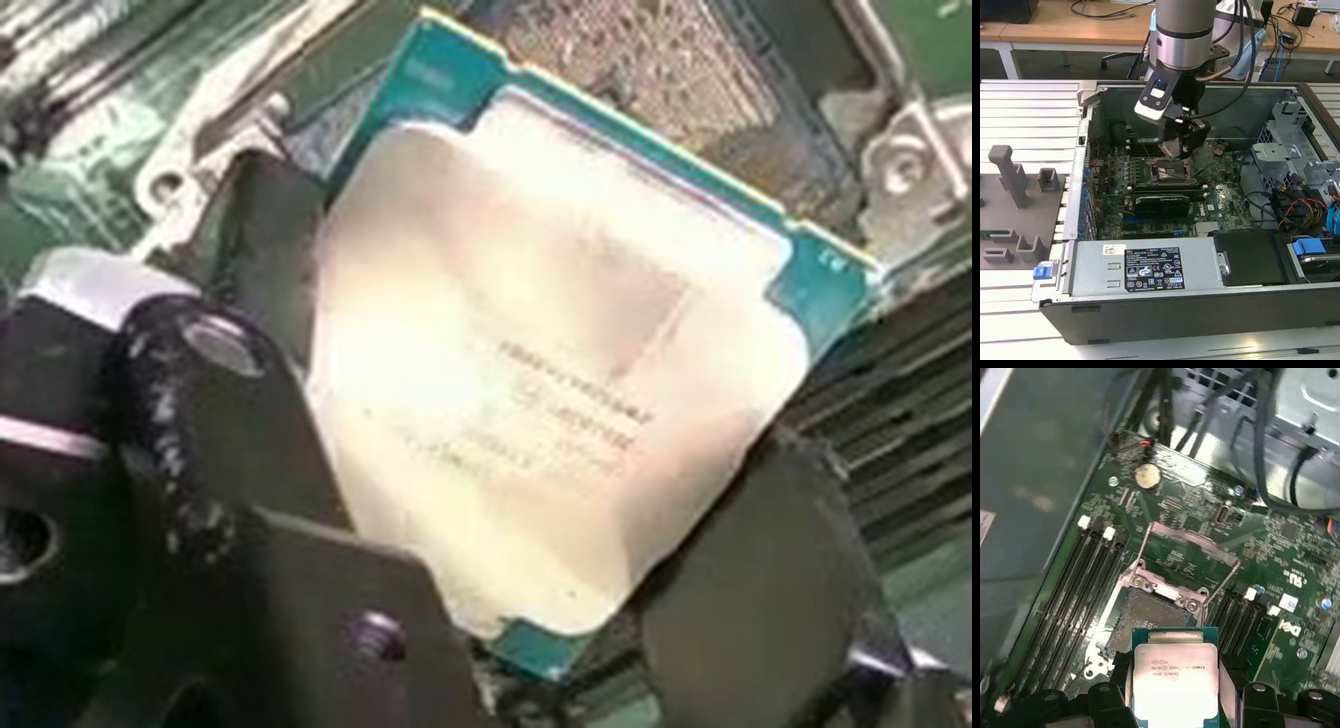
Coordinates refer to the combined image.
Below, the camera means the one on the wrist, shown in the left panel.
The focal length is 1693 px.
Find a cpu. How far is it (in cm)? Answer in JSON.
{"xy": [535, 402], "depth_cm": 14.5}
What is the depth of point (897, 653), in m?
0.126
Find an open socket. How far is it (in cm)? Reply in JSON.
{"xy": [649, 6], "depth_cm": 21.3}
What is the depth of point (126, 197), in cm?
23.3
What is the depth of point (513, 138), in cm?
13.5
